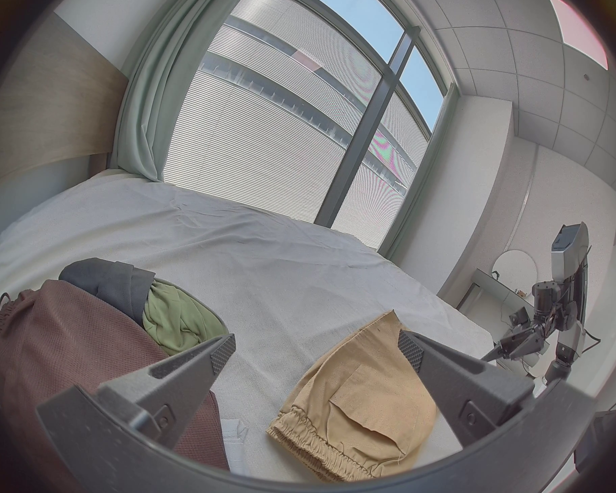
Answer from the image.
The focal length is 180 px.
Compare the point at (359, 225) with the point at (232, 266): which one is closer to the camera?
The point at (232, 266).
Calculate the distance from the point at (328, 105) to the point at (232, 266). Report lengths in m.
1.41 meters.
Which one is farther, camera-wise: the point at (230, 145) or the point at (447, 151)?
The point at (447, 151).
